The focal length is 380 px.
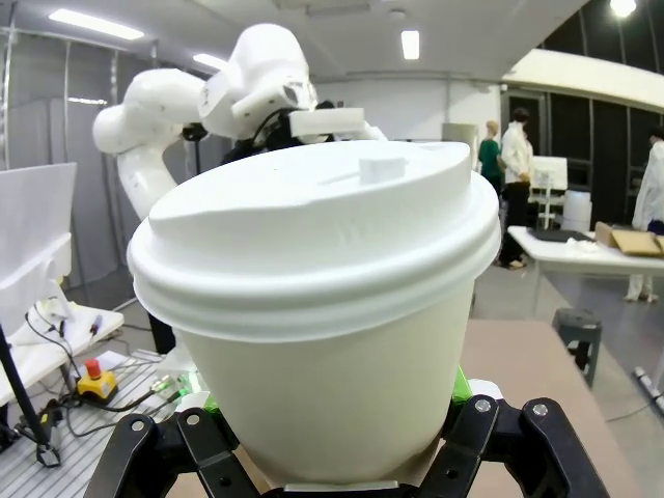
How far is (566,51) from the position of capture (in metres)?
4.639

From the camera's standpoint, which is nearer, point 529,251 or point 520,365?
point 520,365

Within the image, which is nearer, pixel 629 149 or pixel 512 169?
pixel 512 169

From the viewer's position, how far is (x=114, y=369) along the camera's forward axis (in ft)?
2.903

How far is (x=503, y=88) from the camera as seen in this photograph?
211.53 inches

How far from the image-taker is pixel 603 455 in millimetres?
369

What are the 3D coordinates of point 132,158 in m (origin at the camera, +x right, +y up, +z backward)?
(-0.451, 0.225, -0.755)

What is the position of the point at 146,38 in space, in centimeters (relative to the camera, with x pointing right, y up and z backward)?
(-190.1, 225.3, -310.5)

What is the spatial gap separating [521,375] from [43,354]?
108.3 centimetres

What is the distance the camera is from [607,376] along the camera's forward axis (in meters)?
1.829

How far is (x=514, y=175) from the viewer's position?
371.2 cm

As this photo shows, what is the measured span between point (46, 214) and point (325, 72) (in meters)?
5.468

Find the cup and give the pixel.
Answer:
(321, 311)

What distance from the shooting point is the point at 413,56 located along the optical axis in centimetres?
451.0

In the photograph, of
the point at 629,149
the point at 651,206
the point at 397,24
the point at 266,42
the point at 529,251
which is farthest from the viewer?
the point at 629,149

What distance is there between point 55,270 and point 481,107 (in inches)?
246.93

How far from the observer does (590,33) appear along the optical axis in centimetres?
438.4

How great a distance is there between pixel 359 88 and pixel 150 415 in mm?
6208
